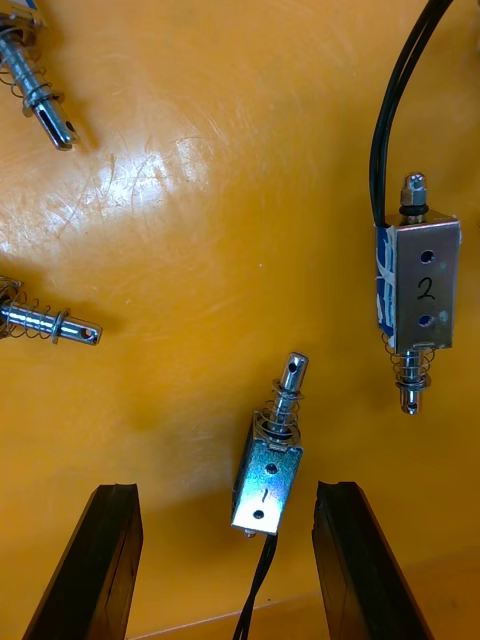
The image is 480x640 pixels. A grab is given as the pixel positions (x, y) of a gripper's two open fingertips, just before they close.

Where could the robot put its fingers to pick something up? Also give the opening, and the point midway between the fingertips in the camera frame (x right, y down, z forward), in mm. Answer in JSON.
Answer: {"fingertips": [[208, 423], [333, 447]], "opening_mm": 36, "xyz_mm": [12, 36, 111]}

